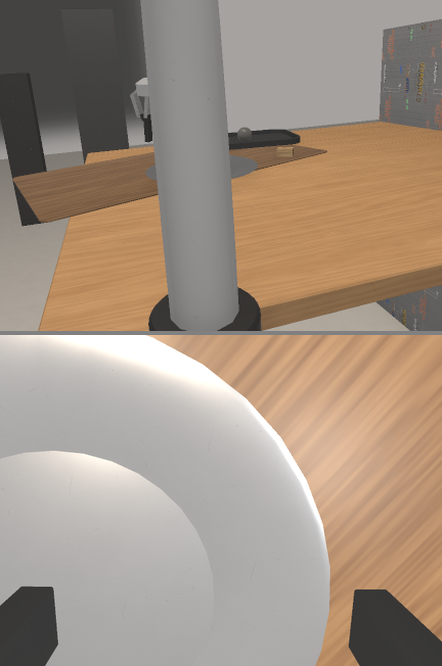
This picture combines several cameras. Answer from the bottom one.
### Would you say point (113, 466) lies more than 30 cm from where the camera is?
no

